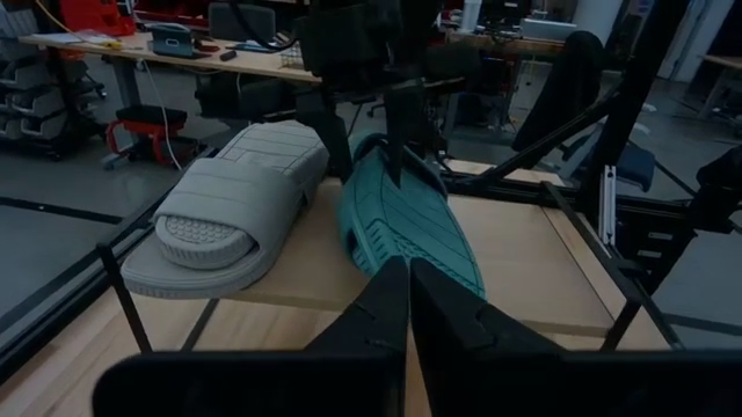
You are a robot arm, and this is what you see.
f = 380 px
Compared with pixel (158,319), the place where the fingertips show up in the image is higher.
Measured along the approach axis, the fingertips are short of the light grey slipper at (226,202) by 20.0 centimeters.
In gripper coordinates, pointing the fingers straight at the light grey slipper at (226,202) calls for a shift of 13.4 centimeters left and 4.4 centimeters down.
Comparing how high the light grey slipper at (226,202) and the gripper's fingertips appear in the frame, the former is higher.
